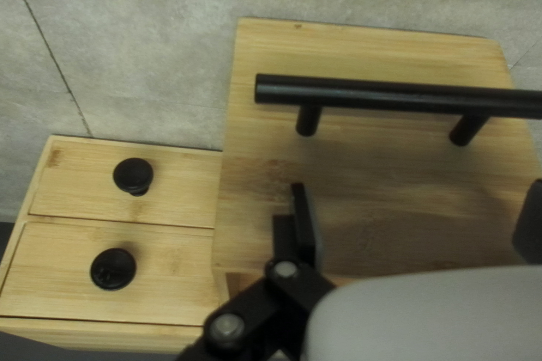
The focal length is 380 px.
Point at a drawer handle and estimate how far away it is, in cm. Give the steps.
Pixel: (133, 173)
Edges: (115, 166), (150, 183)
Size in pixels = √((150 − 115)² + (183 − 166)²) = 39 px
True size ≈ 3.3 cm
Distance from the camera = focal length × true size ÷ size in pixels = 380 × 3.3 ÷ 39 = 32.2 cm
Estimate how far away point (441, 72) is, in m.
0.210
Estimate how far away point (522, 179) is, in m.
0.182
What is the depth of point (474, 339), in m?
0.068
